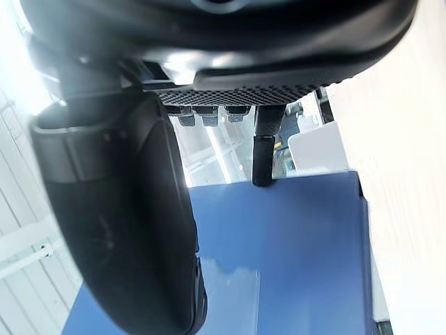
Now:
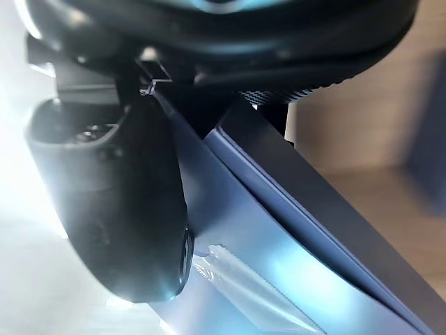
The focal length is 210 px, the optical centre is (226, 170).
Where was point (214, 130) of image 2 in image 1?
moved
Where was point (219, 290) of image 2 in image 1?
out of view
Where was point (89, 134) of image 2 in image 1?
moved
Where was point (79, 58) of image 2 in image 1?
on the gripper
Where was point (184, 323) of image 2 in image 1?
out of view
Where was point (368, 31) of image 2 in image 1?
on the gripper
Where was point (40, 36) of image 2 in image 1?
on the gripper
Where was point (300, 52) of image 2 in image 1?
on the gripper
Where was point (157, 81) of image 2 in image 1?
on the gripper
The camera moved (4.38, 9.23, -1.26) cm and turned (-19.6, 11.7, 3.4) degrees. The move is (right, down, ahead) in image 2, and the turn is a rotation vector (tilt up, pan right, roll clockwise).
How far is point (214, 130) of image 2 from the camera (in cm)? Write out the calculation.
Match in image 1: it moved, so can't triangulate
Depth by eye ≈ 6.9 cm
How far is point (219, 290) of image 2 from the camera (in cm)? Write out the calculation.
Match in image 1: out of view, so can't triangulate
Depth by eye ≈ 11.0 cm
